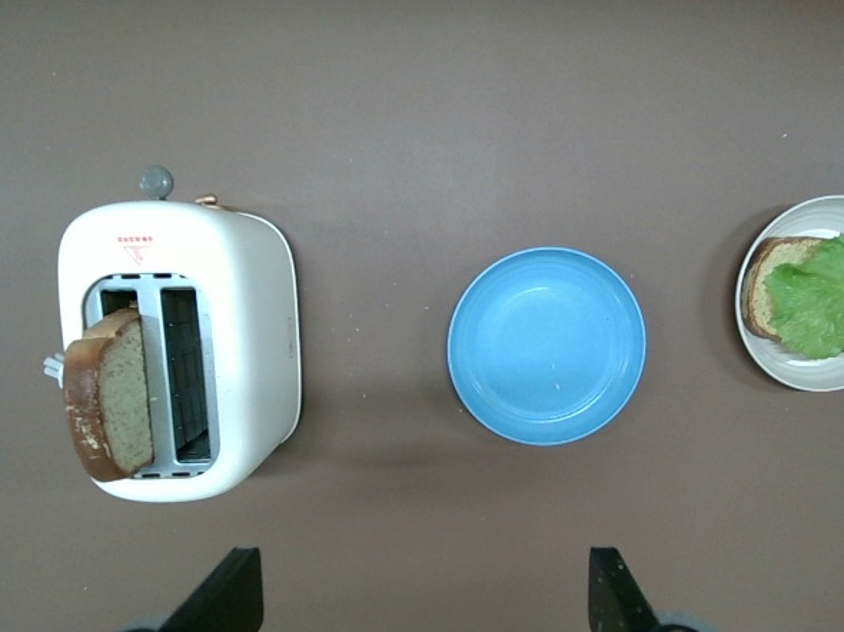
Of the two sideways gaps around the slice at column 106, row 396, is the gap to the left border the larger one?
No.
Suppose the picture is shown in a mirror. Does the toaster at column 205, row 270 then appear on the left?
No.
With the picture turned half a revolution, where would the slice at column 106, row 396 lie relative to the gripper, left or right?
Right.
